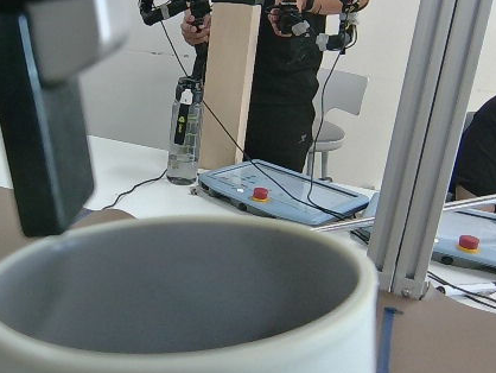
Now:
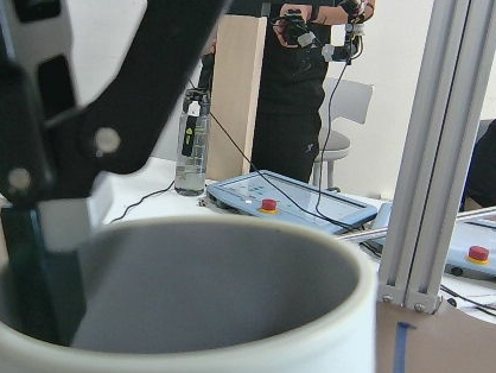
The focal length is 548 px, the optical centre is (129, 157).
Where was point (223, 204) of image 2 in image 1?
[215, 193]
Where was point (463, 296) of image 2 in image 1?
[452, 284]
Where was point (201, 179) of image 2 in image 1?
[193, 168]
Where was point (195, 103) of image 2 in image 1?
[187, 91]
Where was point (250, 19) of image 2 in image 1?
[244, 7]
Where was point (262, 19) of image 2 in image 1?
[256, 7]
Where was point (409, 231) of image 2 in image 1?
[398, 216]
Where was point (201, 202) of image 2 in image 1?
[193, 191]
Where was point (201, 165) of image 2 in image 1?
[193, 154]
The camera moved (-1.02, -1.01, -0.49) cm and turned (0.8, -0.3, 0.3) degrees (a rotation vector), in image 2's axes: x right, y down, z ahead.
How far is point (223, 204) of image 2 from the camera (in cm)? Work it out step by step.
In image 1: (215, 193)
Lens distortion: small
Corrected for the turn = (215, 193) rotated by (-0.8, 0.3, -0.3) degrees = (218, 200)
Shift in x = 218 - 223 = -5 px, too small to triangulate
Depth by eye ≈ 111.6 cm
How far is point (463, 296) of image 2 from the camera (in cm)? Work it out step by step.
In image 1: (452, 284)
Lens distortion: small
Corrected for the turn = (452, 284) rotated by (-0.8, 0.3, -0.3) degrees = (458, 291)
Shift in x = 458 - 463 = -5 px, too small to triangulate
Depth by eye ≈ 83.4 cm
